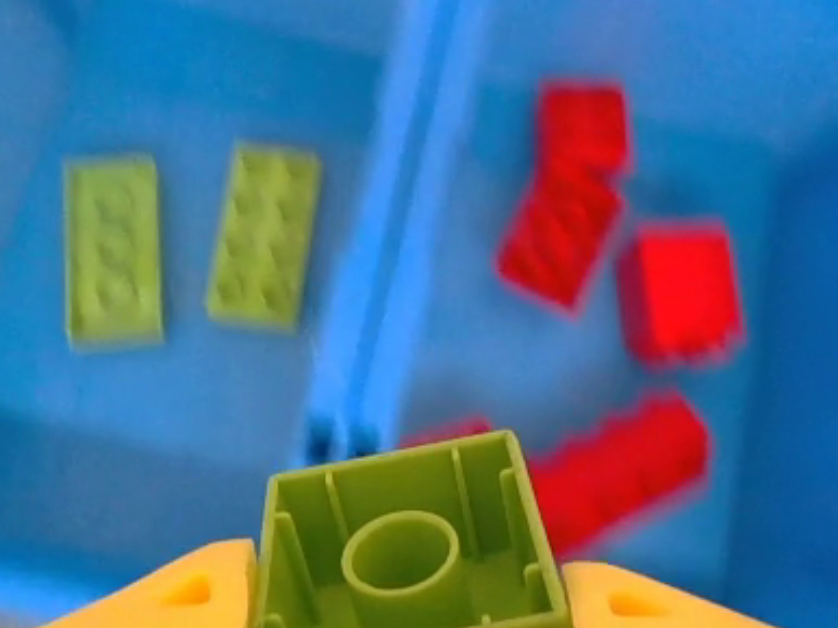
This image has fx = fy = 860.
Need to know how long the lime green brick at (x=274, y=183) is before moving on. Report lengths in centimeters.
6.5 cm
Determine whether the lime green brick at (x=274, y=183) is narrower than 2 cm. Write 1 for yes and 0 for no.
0
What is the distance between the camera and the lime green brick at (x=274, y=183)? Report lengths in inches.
12.2 in
